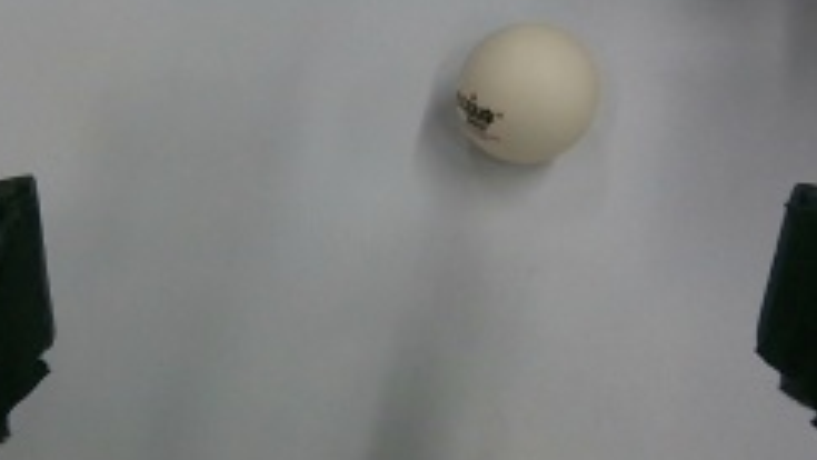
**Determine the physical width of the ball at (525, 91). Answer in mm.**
38mm

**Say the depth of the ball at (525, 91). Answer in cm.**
19.2cm

